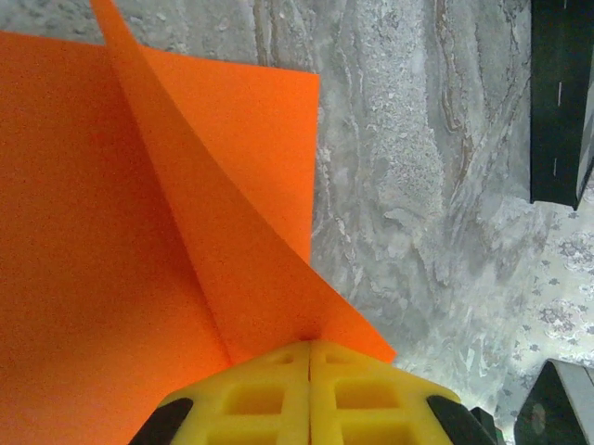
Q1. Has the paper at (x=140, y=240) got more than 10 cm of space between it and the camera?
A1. no

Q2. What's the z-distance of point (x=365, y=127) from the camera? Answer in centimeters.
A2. approx. 15 cm

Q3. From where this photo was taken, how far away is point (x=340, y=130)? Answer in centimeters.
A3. approx. 14 cm

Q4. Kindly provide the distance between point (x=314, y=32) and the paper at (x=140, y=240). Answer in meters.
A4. approx. 0.09 m

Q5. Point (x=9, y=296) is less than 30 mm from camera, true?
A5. no

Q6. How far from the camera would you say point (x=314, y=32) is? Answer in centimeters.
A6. approx. 12 cm

